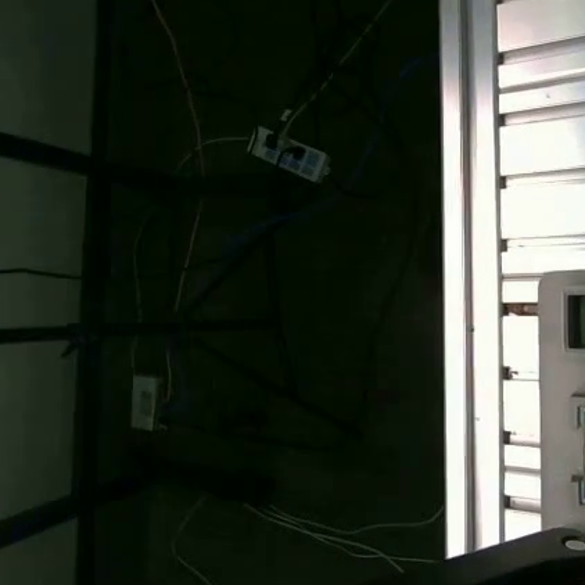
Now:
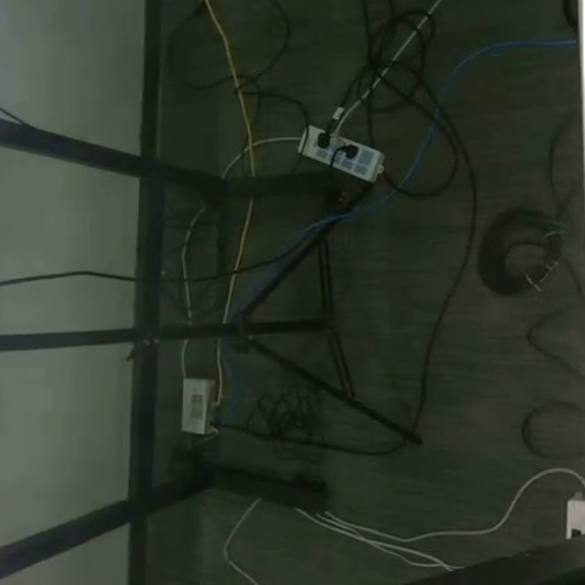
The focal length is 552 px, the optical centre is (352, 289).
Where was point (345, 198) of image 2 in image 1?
[292, 199]
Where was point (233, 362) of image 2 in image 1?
[182, 359]
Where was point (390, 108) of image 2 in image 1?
[335, 112]
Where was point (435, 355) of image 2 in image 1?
[377, 353]
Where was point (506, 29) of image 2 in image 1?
hidden
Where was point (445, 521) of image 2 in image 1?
[385, 514]
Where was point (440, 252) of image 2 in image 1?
[381, 253]
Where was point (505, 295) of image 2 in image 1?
hidden
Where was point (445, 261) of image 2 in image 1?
[386, 261]
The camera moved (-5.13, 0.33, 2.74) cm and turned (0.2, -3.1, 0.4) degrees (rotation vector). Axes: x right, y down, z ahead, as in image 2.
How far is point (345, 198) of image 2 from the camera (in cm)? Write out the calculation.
Same point in image 1: (292, 199)
Lens distortion: small
Corrected for the turn = (292, 199) rotated by (-0.2, 3.1, -0.4) degrees = (321, 202)
Disparity in x = 321 - 345 = -24 px
Pixels from centre = 321 - 352 = -31 px
Depth = (focal length * move right - pixels from centre * move ahead) / disparity = (552 * (-5.13) - (-31) * 2.74) / (-24) = (-2831.76 - (-84.94)) / (-24) = -2746.82 / (-24) = 114.5 cm
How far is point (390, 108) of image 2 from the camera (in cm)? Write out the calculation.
Same point in image 1: (335, 112)
Lens distortion: small
Corrected for the turn = (335, 112) rotated by (-0.2, 3.1, -0.4) degrees = (364, 114)
Disparity in x = 364 - 390 = -26 px
Pixels from centre = 364 - 352 = 12 px
Depth = (focal length * move right - pixels from centre * move ahead) / disparity = (552 * (-5.13) - 12 * 2.74) / (-26) = (-2831.76 - 32.88) / (-26) = -2864.64 / (-26) = 110.2 cm
